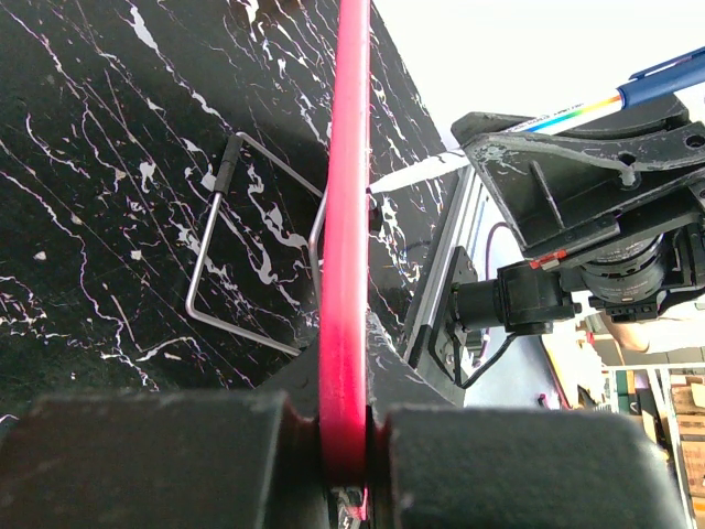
- range to the spot at (258, 36): 38 centimetres.
- est. distance the spot at (137, 326) to the spot at (444, 371): 38 centimetres.
- deeper object, the spot at (137, 326) vs the spot at (682, 390): The spot at (682, 390).
- the spot at (444, 371) depth: 53 centimetres.
- camera distance the spot at (372, 269) minus the spot at (147, 453): 42 centimetres.
